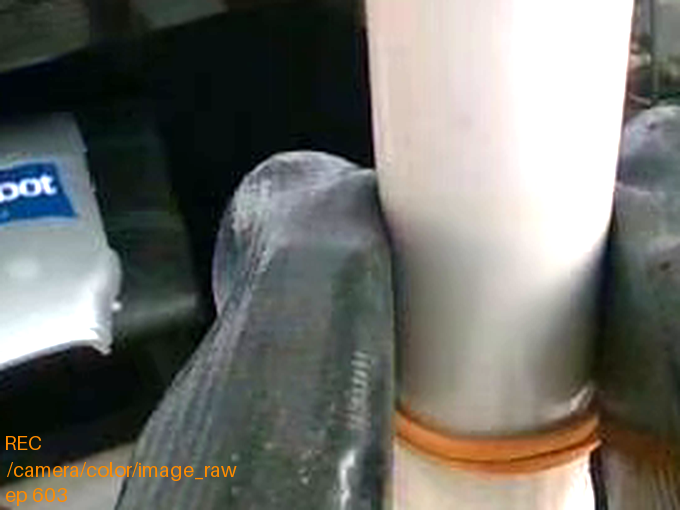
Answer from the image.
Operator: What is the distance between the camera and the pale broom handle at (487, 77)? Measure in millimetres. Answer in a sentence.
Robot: It's 73mm away.
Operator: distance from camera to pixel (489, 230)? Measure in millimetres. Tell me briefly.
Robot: Approximately 81mm.
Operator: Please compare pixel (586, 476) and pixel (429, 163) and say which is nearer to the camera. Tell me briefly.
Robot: Pixel (429, 163), I think.
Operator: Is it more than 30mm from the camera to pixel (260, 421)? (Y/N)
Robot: Y
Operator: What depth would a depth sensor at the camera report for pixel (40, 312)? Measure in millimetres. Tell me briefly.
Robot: About 641mm.
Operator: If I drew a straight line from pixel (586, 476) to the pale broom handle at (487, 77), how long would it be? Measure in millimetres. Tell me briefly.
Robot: approx 47mm
